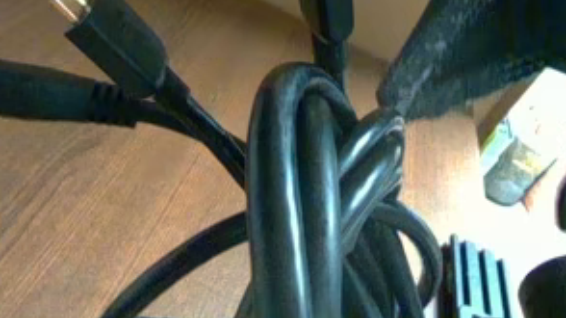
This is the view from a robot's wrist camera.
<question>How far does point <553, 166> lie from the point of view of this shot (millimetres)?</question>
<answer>2330</answer>
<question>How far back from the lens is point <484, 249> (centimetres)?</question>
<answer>58.5</answer>
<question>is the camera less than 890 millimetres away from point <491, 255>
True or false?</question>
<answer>True</answer>
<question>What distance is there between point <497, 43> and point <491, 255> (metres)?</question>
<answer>0.427</answer>
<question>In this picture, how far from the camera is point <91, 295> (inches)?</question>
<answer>16.0</answer>
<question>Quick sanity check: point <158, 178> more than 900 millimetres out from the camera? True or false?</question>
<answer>False</answer>
